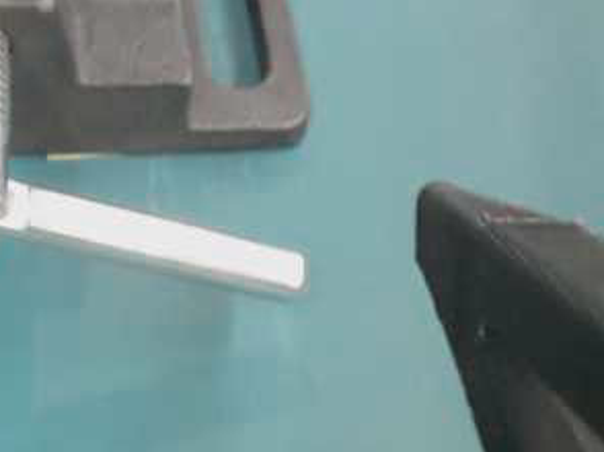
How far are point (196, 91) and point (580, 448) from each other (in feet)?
0.691

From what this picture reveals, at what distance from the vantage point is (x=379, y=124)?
0.352 m

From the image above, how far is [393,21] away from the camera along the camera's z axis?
14.76 inches

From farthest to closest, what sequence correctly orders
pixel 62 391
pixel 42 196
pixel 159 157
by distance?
pixel 159 157
pixel 62 391
pixel 42 196

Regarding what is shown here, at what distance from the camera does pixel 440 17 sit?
37.9 cm

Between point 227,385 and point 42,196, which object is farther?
point 227,385

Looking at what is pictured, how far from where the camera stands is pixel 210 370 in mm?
301

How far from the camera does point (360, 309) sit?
0.318 meters

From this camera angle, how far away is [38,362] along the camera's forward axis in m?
0.293

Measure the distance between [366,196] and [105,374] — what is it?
85 mm

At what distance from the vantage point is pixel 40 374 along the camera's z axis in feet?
0.957

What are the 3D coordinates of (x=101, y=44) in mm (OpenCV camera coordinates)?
(-48, -44, 312)

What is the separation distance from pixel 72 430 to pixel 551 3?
0.197m

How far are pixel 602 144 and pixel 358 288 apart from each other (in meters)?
0.088

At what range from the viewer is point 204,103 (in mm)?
331

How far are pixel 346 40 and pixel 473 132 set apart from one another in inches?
1.74

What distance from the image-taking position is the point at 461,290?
0.152 metres

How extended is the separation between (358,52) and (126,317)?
109 mm

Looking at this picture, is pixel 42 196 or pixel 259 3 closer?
pixel 42 196

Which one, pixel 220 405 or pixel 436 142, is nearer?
pixel 220 405

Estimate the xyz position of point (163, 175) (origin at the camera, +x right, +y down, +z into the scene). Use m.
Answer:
(-0.035, -0.013, 0.329)

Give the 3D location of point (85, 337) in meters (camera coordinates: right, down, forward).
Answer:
(-0.049, 0.026, 0.299)

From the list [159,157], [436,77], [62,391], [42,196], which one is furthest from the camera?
[436,77]
